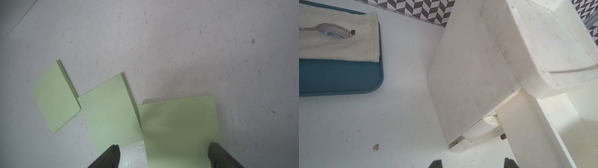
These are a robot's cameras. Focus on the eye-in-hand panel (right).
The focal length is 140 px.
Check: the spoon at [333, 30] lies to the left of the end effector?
yes

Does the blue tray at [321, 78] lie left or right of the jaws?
left

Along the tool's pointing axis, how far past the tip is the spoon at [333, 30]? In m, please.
0.260 m

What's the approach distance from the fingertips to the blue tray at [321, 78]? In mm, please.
178 mm

